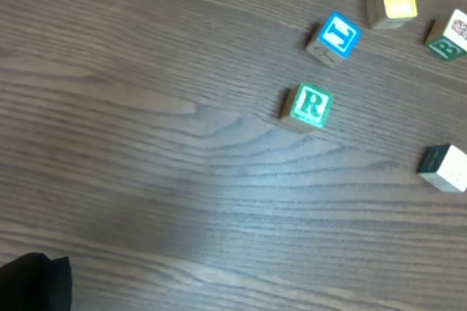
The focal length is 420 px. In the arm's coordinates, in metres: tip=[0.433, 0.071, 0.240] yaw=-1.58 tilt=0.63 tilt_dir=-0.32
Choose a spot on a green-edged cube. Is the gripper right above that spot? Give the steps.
Green-edged cube: at (309, 101)
Going straight down, the gripper lands at: (185, 215)
Error right in the image ~ 0.092 m
Error up in the image ~ 0.091 m
Image right, in the arm's axes = (cos(yaw), sin(yaw)) = (cos(-1.58), sin(-1.58)) = (-0.009, -1.000)
Image up, in the arm's axes = (-sin(yaw), cos(yaw)) = (1.000, -0.009)
Move = error right * image right + error up * image up = 0.092 * (-0.009, -1.000) + 0.091 * (1.000, -0.009) = (0.090, -0.093) m
Target = tip + move = (0.433, 0.071) + (0.090, -0.093) = (0.523, -0.022) m
Distance to move = sqrt(0.090**2 + (-0.093)**2) = 0.129 m
Lined up (within 0.02 m)? 0.129 >= 0.02, so no
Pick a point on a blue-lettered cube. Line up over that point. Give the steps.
Blue-lettered cube: at (338, 36)
Going straight down, the gripper lands at: (185, 215)
Error right in the image ~ 0.117 m
Error up in the image ~ 0.146 m
Image right, in the arm's axes = (cos(yaw), sin(yaw)) = (cos(-1.58), sin(-1.58)) = (-0.009, -1.000)
Image up, in the arm's axes = (-sin(yaw), cos(yaw)) = (1.000, -0.009)
Move = error right * image right + error up * image up = 0.117 * (-0.009, -1.000) + 0.146 * (1.000, -0.009) = (0.145, -0.118) m
Target = tip + move = (0.433, 0.071) + (0.145, -0.118) = (0.578, -0.047) m
Distance to move = sqrt(0.145**2 + (-0.118)**2) = 0.187 m
Lined up before the move (within 0.02 m)? 0.187 >= 0.02, so no
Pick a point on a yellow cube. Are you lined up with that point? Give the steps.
Yellow cube: at (392, 1)
Going straight down, the gripper lands at: (185, 215)
Error right in the image ~ 0.167 m
Error up in the image ~ 0.183 m
Image right, in the arm's axes = (cos(yaw), sin(yaw)) = (cos(-1.58), sin(-1.58)) = (-0.009, -1.000)
Image up, in the arm's axes = (-sin(yaw), cos(yaw)) = (1.000, -0.009)
Move = error right * image right + error up * image up = 0.167 * (-0.009, -1.000) + 0.183 * (1.000, -0.009) = (0.181, -0.169) m
Target = tip + move = (0.433, 0.071) + (0.181, -0.169) = (0.614, -0.098) m
Distance to move = sqrt(0.181**2 + (-0.169)**2) = 0.248 m
Lined up (within 0.02 m)? 0.248 >= 0.02, so no
